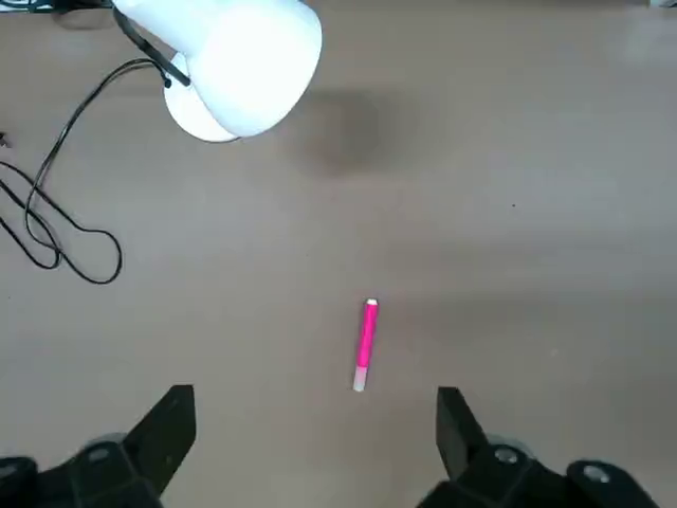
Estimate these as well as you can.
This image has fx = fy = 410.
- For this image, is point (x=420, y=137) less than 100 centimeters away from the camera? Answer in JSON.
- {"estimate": true}
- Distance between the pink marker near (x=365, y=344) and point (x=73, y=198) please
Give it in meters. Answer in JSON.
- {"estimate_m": 0.459}
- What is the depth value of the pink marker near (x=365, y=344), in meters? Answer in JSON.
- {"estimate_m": 0.581}
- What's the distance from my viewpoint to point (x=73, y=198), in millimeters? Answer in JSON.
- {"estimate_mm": 572}
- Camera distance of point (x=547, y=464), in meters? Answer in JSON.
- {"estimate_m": 0.607}
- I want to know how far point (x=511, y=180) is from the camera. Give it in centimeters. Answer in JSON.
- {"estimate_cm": 57.8}
